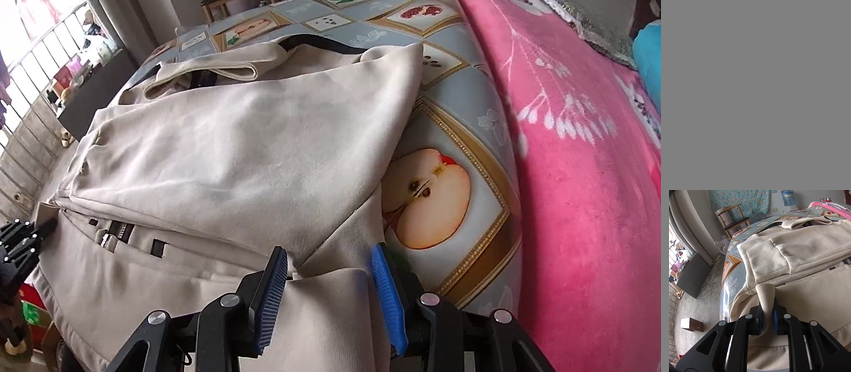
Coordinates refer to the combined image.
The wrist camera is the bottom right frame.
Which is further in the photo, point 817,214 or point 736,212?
point 736,212

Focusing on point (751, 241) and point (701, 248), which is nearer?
point (751, 241)

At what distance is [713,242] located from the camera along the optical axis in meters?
1.300

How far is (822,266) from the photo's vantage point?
0.127 metres

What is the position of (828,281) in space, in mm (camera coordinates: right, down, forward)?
(107, 2, 106)

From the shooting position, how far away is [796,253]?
15.9cm

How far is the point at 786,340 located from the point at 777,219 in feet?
1.713

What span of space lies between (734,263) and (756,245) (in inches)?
3.22

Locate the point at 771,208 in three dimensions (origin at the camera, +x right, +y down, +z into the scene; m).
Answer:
(0.203, -1.585, 1.374)

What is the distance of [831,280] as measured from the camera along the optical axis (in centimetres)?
10.3

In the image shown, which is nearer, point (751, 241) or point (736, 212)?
point (751, 241)

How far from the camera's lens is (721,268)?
1188 millimetres

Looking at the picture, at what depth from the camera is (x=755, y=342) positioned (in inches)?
3.65

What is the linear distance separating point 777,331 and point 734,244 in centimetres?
36.9

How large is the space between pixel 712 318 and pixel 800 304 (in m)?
0.930

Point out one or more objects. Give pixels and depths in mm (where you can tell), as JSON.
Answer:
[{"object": "dark zipper", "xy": [849, 261]}, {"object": "wooden chair", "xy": [734, 219], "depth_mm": 1463}, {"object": "water jug", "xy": [788, 197]}, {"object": "large zip-up hoodie", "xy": [816, 249], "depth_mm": 156}]

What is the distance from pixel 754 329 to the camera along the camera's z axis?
6.7cm

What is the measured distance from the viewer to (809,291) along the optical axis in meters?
0.111
